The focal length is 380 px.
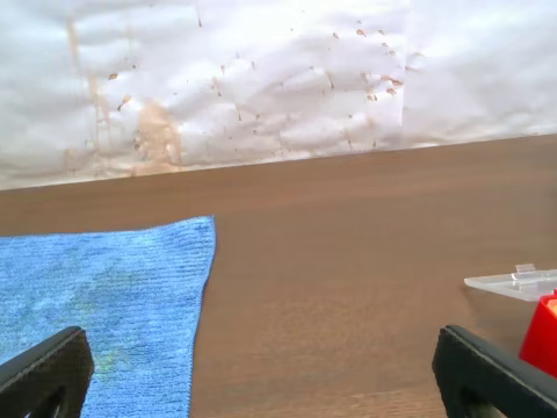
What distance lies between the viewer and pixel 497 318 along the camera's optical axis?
0.316 metres

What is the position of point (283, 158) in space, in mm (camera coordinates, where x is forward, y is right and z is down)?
(618, 7, -82)

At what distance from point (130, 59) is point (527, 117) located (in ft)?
2.064

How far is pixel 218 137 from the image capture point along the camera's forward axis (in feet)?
1.939

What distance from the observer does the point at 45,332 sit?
31.3cm

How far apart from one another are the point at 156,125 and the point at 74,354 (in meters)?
0.530

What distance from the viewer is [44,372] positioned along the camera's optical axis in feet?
0.255

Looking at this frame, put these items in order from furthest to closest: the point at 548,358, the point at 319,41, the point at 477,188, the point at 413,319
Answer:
1. the point at 319,41
2. the point at 477,188
3. the point at 413,319
4. the point at 548,358

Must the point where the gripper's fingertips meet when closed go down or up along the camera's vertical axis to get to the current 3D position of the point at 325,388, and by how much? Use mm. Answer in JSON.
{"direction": "down", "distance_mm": 90}

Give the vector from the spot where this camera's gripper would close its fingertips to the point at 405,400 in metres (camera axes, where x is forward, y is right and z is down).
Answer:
(0.161, 0.091, 0.092)

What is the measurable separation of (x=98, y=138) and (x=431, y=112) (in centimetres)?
52.8

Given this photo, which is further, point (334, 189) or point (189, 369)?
point (334, 189)

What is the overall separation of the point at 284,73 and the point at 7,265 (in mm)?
440

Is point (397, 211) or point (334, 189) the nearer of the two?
point (397, 211)

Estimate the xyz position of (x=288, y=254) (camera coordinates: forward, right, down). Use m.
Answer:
(0.401, 0.010, 0.049)

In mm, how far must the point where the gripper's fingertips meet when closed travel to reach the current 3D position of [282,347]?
215

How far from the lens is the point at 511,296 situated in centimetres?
33.6

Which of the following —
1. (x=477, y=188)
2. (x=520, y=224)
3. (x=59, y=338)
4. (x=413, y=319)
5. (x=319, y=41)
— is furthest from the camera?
(x=319, y=41)

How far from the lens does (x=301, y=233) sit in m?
0.433

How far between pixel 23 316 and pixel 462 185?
0.528 m

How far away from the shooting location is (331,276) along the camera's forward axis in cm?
36.8

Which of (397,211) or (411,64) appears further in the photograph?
(411,64)

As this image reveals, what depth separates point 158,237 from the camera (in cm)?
43.4

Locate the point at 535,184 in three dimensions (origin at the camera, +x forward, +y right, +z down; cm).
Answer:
(50.6, 33.1, -3.2)

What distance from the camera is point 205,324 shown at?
0.321m

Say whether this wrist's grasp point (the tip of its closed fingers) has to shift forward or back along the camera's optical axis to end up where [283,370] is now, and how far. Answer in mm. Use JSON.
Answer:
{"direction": "forward", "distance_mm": 184}

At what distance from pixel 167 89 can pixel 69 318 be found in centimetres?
35.8
